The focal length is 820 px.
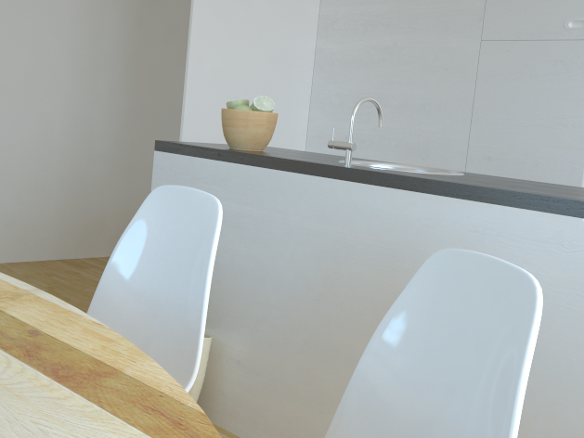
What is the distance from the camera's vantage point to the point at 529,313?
116cm

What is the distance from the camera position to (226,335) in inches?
111

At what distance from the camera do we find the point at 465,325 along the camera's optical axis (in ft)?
4.20

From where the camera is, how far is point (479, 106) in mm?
4169

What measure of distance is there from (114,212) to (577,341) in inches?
164

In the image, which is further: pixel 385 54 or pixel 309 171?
pixel 385 54

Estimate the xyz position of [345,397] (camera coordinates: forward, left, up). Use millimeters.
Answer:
(1433, -92, -307)

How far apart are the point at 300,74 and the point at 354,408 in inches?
143

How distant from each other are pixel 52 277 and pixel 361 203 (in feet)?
9.72

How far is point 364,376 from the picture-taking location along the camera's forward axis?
4.63 ft

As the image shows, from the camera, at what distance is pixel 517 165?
4.04 meters

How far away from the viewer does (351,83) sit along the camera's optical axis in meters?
4.72

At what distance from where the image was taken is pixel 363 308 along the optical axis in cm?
241

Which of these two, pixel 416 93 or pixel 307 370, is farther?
pixel 416 93

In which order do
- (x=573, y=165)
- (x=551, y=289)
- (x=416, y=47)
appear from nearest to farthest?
(x=551, y=289)
(x=573, y=165)
(x=416, y=47)

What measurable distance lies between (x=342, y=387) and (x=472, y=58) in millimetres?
2291

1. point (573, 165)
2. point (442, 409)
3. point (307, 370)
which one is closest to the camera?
point (442, 409)

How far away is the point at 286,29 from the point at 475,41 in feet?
3.62

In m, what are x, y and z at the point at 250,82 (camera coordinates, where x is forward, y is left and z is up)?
(4.56, 0.23, 0.76)

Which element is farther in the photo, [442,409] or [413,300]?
[413,300]

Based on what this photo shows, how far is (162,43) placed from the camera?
18.8 feet

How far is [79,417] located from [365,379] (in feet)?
2.03

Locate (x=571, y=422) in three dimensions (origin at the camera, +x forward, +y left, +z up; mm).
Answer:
(1991, -651, -476)
